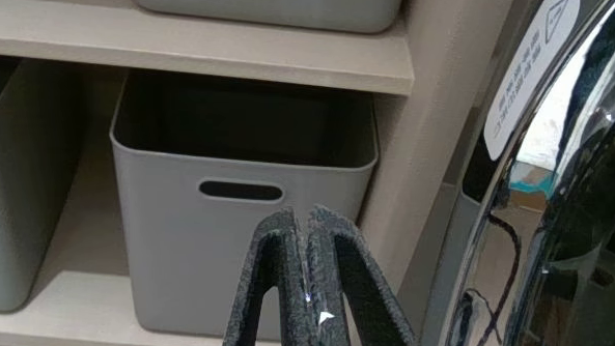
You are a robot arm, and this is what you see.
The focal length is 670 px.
est. distance the spot at pixel (548, 38) to the spot at pixel (2, 3) (mm)	447
the spot at pixel (147, 124) to the spot at pixel (335, 81) straight line (mm)	266
camera-to-spot at pixel (548, 38) distance (mm)	307
